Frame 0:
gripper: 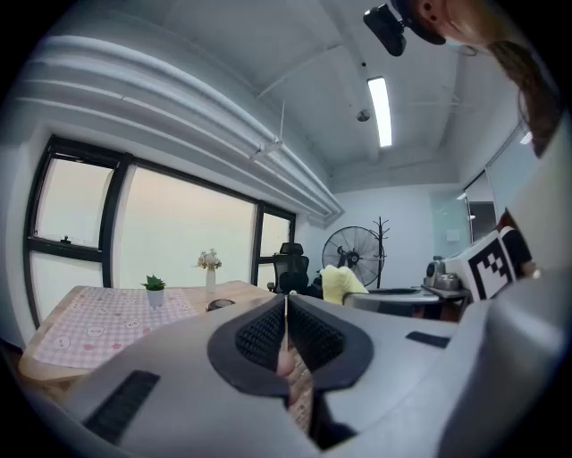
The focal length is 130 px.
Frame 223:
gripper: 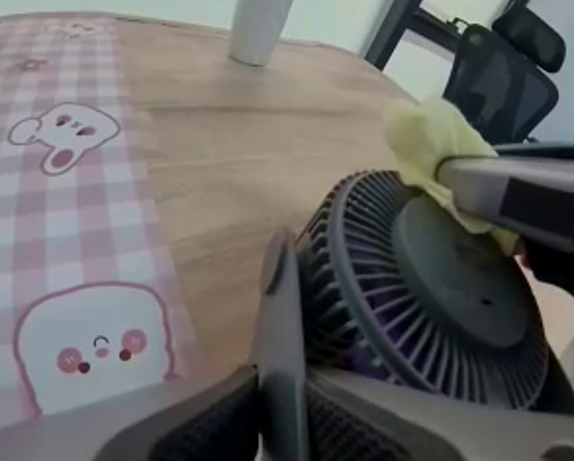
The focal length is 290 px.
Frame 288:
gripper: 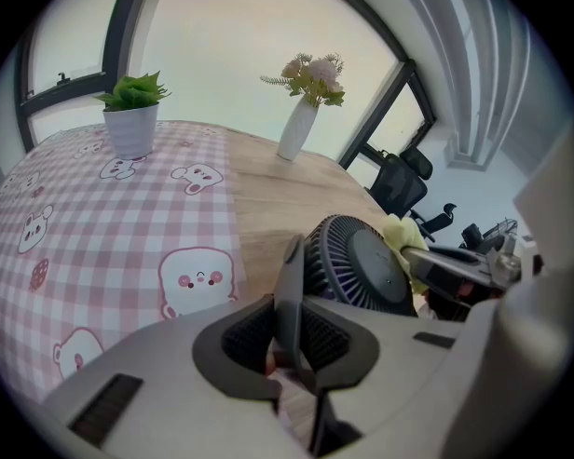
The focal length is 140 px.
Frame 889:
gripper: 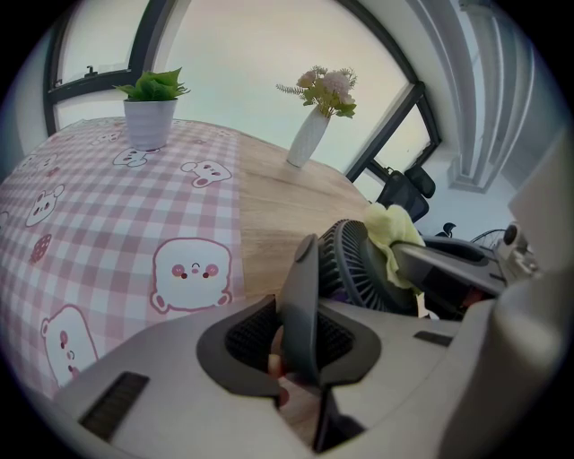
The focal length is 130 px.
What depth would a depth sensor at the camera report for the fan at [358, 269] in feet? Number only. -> 0.4
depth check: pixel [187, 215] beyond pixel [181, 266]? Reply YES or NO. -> YES
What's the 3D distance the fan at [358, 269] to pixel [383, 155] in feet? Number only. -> 5.1
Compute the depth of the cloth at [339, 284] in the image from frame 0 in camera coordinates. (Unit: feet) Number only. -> 0.5
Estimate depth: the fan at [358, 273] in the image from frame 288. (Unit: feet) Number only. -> 0.3
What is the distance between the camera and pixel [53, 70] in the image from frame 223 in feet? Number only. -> 0.8
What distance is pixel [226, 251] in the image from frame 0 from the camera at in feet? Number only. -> 5.3
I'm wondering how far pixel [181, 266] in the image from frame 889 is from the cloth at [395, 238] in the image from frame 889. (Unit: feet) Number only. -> 0.7
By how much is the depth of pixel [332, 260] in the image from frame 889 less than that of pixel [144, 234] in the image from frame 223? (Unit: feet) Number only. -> 0.2
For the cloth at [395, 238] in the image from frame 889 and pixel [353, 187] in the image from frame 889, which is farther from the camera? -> pixel [353, 187] in the image from frame 889
